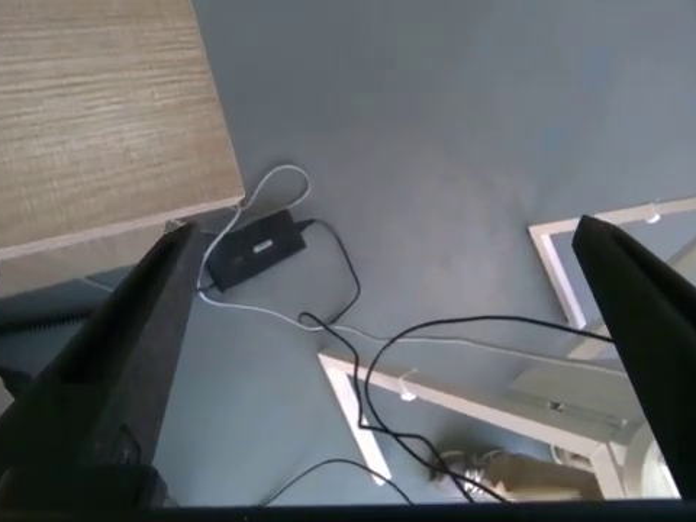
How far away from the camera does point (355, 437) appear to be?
1.094 metres

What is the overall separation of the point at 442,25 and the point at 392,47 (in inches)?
7.57

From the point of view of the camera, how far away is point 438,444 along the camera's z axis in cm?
121.6

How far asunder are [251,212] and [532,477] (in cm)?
88.2

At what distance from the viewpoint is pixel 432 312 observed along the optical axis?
121.4 centimetres

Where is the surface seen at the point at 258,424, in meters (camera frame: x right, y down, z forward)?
(-0.187, 0.343, 1.002)

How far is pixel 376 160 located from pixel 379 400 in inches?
23.06

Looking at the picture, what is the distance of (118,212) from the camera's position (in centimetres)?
25.8

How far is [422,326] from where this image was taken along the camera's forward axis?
1.194 metres

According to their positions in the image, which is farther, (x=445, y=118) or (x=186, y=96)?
(x=445, y=118)

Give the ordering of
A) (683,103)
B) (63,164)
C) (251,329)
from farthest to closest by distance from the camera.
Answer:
(683,103)
(251,329)
(63,164)

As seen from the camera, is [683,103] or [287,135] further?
[683,103]

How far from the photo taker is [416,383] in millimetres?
709

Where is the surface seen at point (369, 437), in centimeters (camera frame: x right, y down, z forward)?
(4.9, 41.0, 111.0)

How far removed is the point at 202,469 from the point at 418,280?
646mm

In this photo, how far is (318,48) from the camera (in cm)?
112.5

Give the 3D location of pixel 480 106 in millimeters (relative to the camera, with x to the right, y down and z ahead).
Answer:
(375, -437, 1341)

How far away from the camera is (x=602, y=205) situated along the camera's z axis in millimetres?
1569

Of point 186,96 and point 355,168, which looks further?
point 355,168

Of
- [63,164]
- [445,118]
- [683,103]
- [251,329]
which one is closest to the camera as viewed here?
[63,164]

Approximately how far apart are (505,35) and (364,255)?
828 mm

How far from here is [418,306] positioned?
1.197m

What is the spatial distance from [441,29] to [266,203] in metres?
0.717
